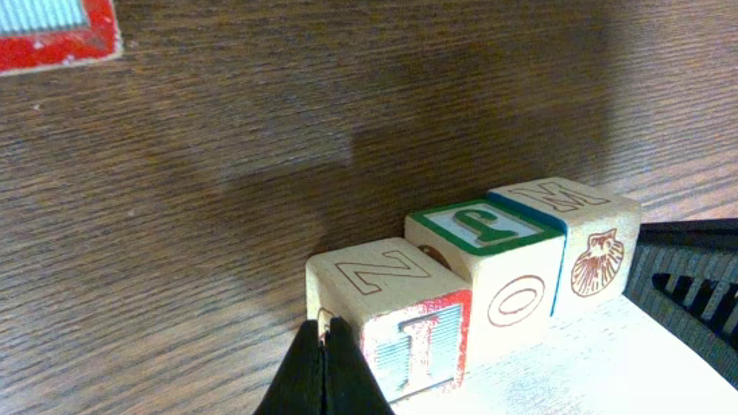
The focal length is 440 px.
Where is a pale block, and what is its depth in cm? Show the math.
Pixel: (379, 286)
Endpoints: (377, 241), (406, 396)
Apparent size = √((406 - 377)² + (396 - 241)²) = 158 px
Actual size ≈ 3.8 cm
Distance from the camera = focal length × actual size / apparent size = 440 × 3.8 / 158 = 10.6 cm
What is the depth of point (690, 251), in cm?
11.8
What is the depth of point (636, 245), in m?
0.127
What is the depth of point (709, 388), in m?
0.254
